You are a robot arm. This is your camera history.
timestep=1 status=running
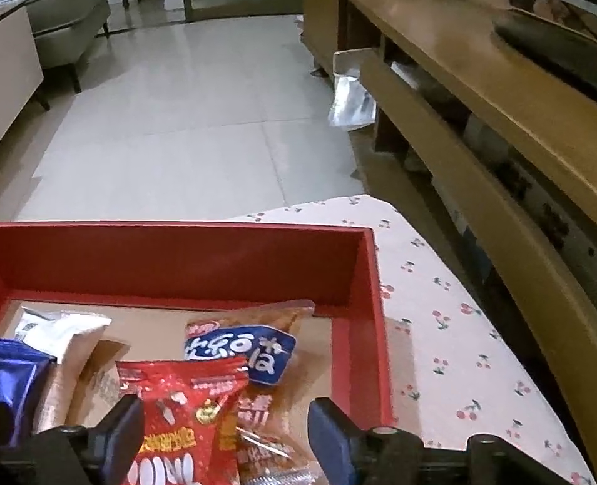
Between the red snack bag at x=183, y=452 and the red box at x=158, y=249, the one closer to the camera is the red snack bag.
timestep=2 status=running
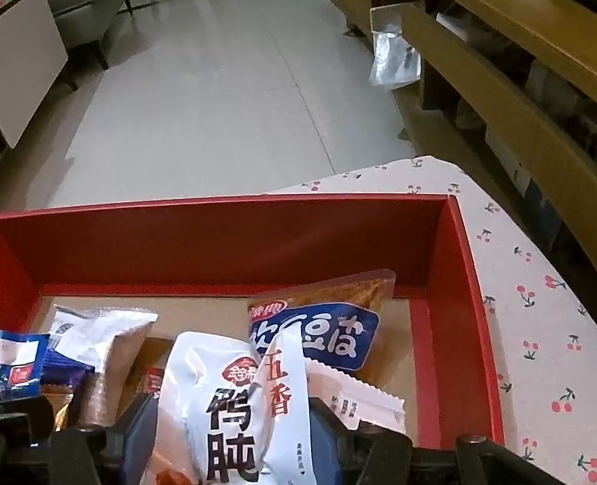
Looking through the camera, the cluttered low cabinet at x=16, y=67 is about 36 inches away.
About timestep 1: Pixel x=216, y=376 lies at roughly 8 inches from the camera.
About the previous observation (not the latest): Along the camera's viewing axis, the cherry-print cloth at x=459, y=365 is 11 inches out.
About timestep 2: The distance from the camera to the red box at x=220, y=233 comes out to 10 inches.
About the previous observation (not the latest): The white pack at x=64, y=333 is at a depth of 10 inches.
